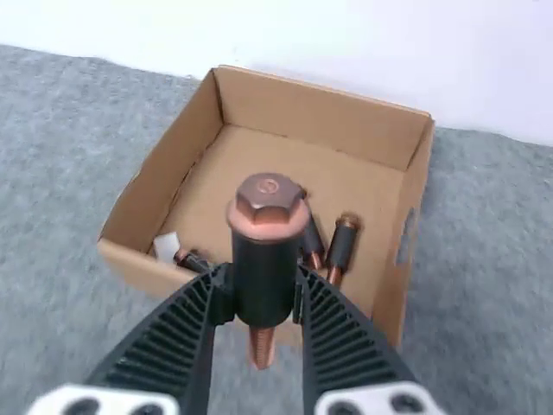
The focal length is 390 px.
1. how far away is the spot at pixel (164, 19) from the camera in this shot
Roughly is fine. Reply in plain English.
The spot at pixel (164, 19) sits about 15 in away.
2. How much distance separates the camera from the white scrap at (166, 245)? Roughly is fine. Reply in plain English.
Somewhere near 12 in.
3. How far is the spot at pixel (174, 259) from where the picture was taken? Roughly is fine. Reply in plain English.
Approximately 12 in.
